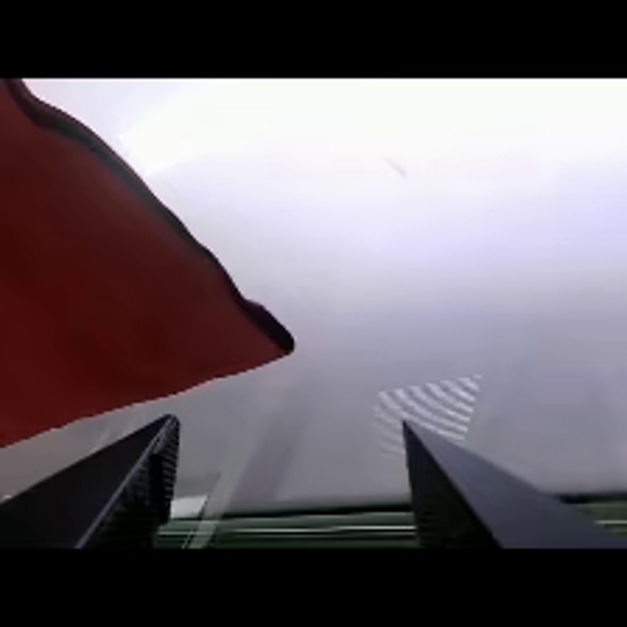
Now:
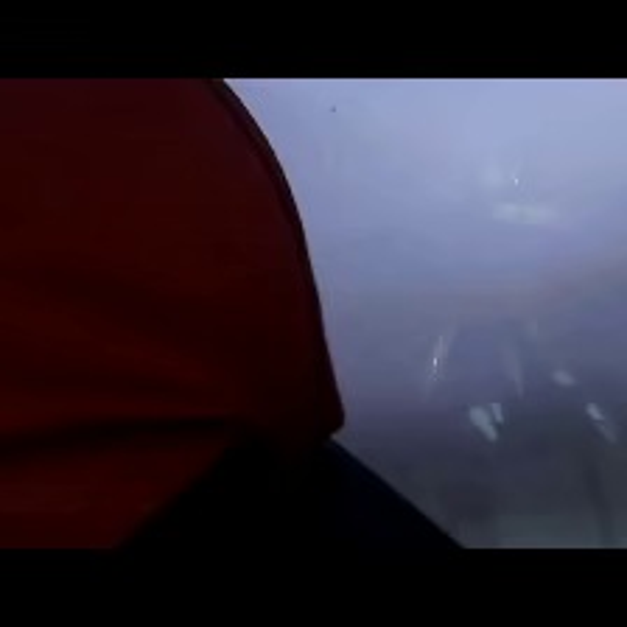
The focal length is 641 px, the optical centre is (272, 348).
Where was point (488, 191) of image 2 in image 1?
out of view
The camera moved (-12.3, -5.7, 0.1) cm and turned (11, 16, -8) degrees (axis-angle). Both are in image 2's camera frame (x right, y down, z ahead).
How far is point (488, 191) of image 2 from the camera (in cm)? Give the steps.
Match in image 1: out of view, so can't triangulate
Depth by eye ≈ 16.5 cm
